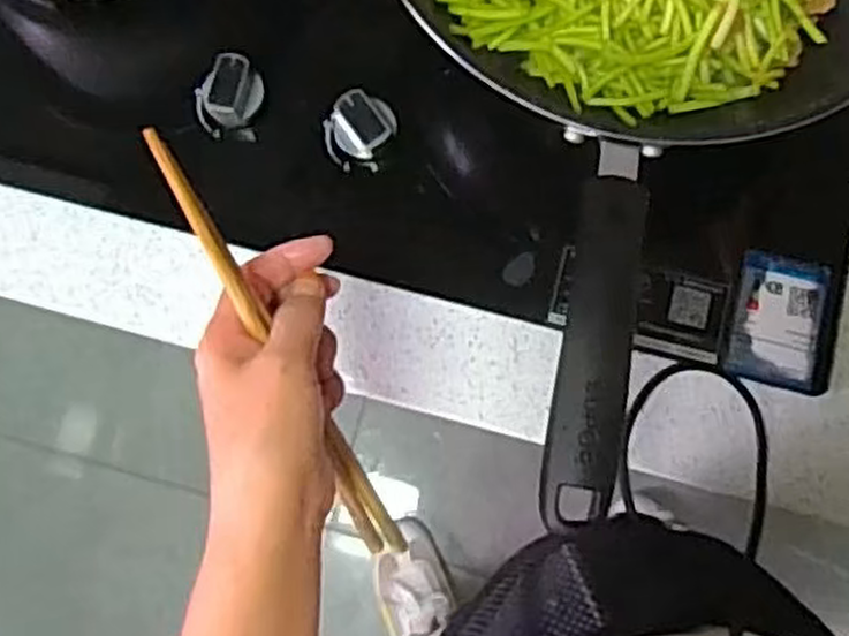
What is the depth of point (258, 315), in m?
0.40
